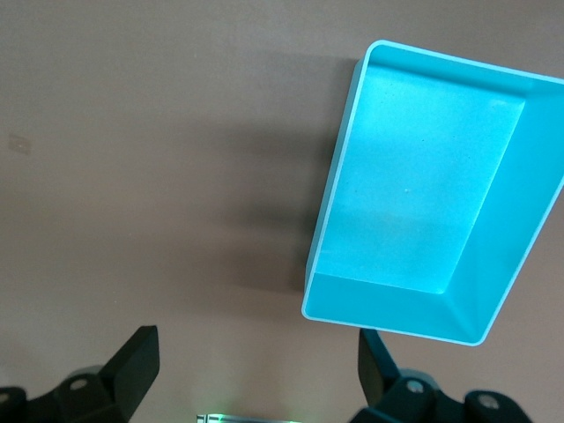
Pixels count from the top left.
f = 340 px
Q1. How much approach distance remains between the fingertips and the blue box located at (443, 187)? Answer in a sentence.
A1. The approach-axis offset between the TCP and the blue box located at (443, 187) is 30.8 cm.

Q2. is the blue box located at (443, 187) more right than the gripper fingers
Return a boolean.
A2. True

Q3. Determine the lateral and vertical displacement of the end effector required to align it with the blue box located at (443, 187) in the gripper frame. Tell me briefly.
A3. It's 23.2 cm right and 5.9 cm up.

